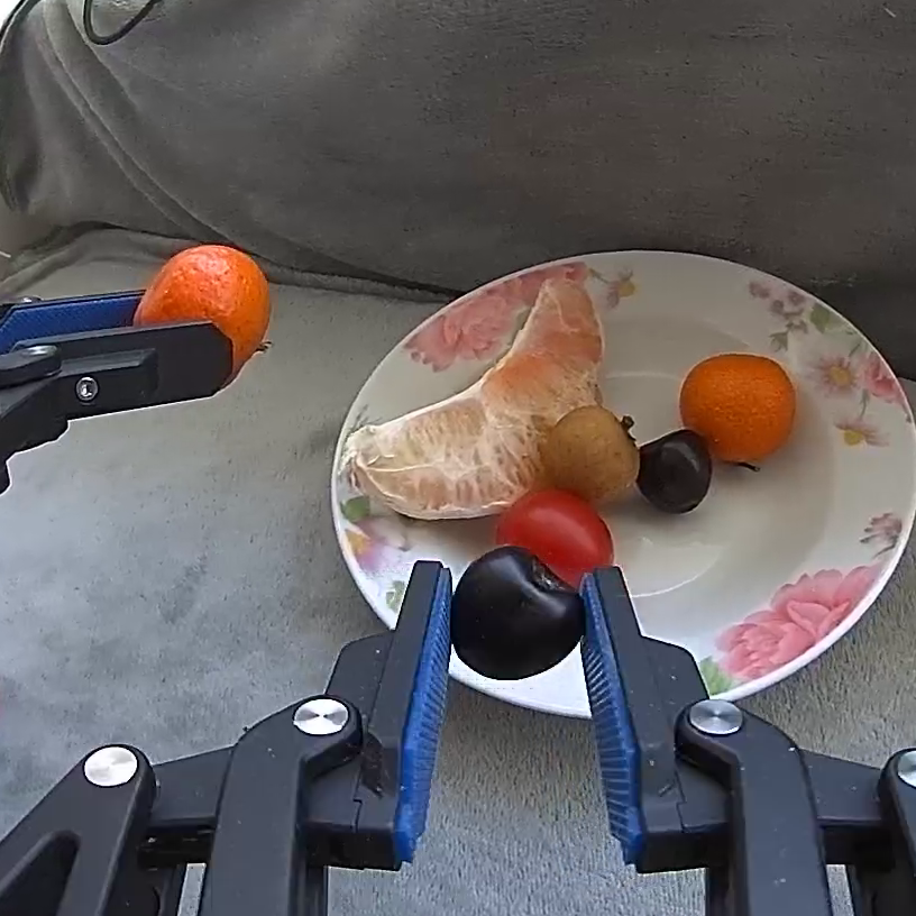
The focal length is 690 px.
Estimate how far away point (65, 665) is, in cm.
20.3
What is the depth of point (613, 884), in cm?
13.8
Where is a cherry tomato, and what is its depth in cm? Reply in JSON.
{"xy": [561, 530], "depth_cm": 18.1}
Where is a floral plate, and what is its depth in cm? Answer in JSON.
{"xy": [756, 580], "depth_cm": 17.8}
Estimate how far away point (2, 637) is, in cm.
21.4
